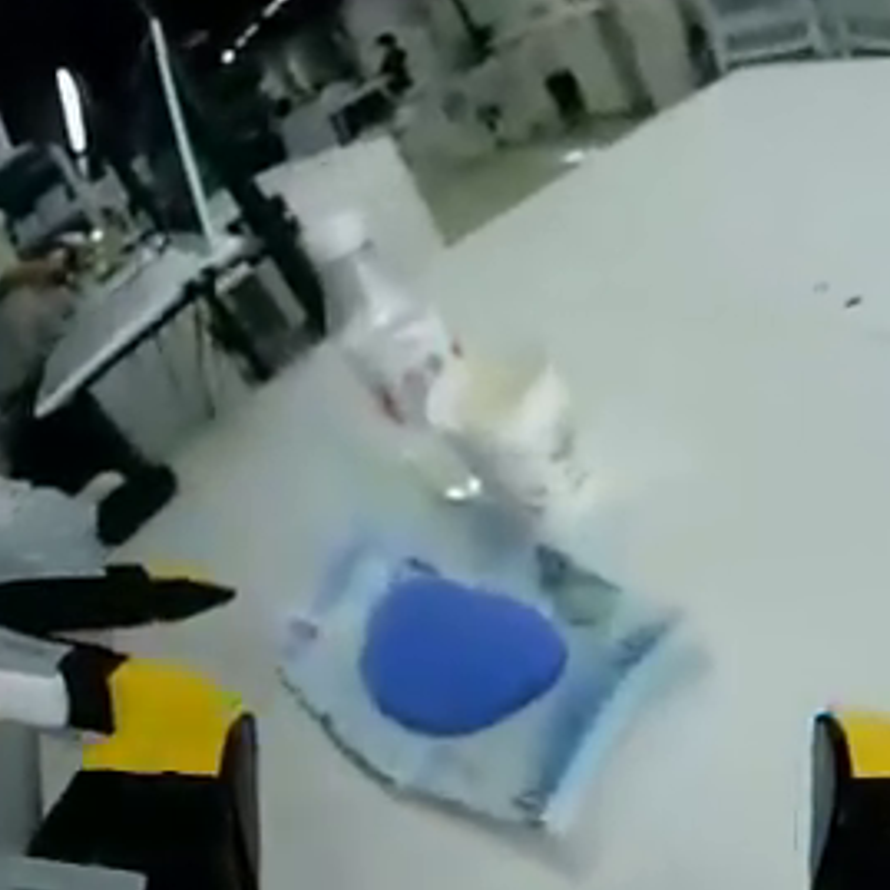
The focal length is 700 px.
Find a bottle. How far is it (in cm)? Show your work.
Position in the image: (395, 335)
Edge pixels: (358, 379), (448, 329)
Apparent span = sqrt((448 - 358)^2 + (379 - 329)^2) = 103 px
Actual span ≈ 5.4 cm
Distance = focal length * actual span / apparent span = 700 * 5.4 / 103 = 36.7 cm
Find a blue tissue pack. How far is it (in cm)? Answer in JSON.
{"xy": [474, 673], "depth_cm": 28.4}
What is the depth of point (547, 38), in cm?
399.3
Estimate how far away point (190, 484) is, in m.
0.598
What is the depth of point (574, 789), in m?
0.207
